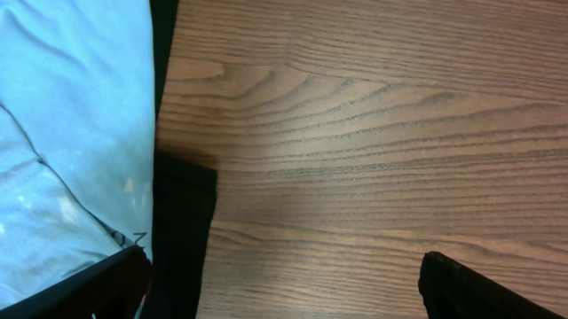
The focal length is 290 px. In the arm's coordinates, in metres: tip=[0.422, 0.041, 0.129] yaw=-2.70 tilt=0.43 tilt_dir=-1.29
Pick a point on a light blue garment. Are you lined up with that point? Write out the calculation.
Light blue garment: at (77, 63)
Going straight down, the gripper lands at: (271, 196)
Offset right in the picture ≈ -0.140 m
Offset up in the picture ≈ 0.098 m
Picture right, in the arm's axes = (cos(yaw), sin(yaw)) = (cos(-2.70), sin(-2.70)) = (-0.904, -0.427)
Picture up, in the arm's axes = (-sin(yaw), cos(yaw)) = (0.427, -0.904)
Move = offset right * picture right + offset up * picture up = -0.140 * (-0.904, -0.427) + 0.098 * (0.427, -0.904) = (0.168, -0.029) m
New position = tip + move = (0.422, 0.041) + (0.168, -0.029) = (0.590, 0.012) m
Distance to move = sqrt(0.168^2 + (-0.029)^2) = 0.170 m
Lined up (within 0.02 m)? 0.170 >= 0.02, so no
